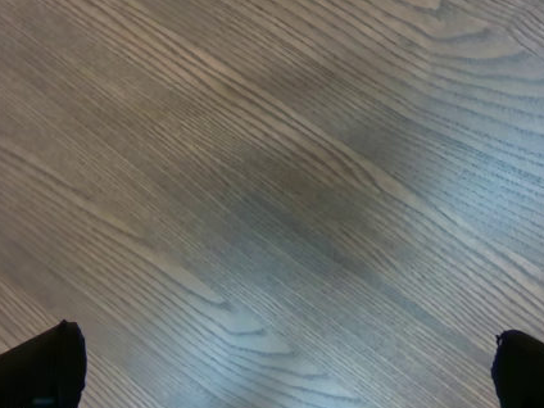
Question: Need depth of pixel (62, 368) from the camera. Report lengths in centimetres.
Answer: About 8.9 cm from the camera.

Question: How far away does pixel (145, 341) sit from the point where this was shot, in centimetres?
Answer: Pixel (145, 341) sits about 38.1 cm away.

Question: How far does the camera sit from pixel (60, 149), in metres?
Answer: Somewhere near 0.381 m.

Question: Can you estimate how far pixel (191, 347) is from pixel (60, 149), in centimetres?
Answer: 21.1 cm or so.

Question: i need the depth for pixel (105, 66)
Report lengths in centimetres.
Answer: Around 36.1 cm.

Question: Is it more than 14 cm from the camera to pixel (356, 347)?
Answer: yep

